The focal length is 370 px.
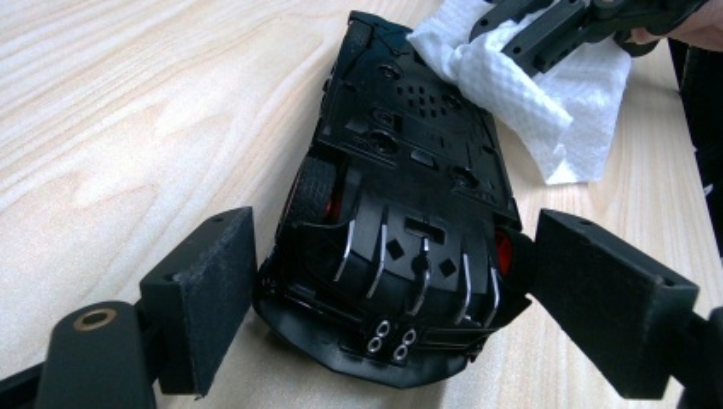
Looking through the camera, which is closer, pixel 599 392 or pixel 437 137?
pixel 437 137

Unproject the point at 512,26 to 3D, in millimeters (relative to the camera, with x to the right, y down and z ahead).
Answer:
(57, -68, 140)

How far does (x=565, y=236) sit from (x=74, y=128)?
6.03 inches

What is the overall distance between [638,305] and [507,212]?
3.7 cm

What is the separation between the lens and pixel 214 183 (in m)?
0.129

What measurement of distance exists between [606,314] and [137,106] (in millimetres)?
157

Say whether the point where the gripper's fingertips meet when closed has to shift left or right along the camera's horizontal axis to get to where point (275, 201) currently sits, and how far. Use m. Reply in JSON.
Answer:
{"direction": "left", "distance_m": 0.040}

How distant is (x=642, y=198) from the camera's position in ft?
0.631

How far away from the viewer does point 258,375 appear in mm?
101

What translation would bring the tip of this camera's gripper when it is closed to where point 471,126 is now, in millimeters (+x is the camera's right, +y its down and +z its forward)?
(27, -33, 9)

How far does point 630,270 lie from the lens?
0.216 feet

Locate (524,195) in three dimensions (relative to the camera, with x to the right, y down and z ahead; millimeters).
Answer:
(75, -4, 169)

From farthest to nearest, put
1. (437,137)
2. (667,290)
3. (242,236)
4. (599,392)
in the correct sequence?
(599,392), (437,137), (242,236), (667,290)

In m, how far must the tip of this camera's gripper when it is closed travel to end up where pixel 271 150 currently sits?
0.060

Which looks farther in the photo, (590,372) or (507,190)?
(590,372)

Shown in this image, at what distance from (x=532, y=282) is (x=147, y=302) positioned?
8.4 cm

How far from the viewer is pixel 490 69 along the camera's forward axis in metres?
0.131

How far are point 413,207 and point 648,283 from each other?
0.045 metres

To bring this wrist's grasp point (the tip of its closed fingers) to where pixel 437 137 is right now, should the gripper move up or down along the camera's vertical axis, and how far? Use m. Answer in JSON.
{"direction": "up", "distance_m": 0.027}

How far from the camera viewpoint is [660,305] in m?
0.061

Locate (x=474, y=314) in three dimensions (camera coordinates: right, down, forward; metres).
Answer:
(0.025, 0.024, 0.082)

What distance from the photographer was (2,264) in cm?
9.9

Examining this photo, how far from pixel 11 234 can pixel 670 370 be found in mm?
158

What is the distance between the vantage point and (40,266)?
101 mm

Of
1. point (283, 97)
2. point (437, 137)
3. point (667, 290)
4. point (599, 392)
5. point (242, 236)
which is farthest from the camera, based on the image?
point (283, 97)

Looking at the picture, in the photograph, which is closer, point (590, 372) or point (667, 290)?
point (667, 290)

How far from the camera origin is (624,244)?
2.91 inches
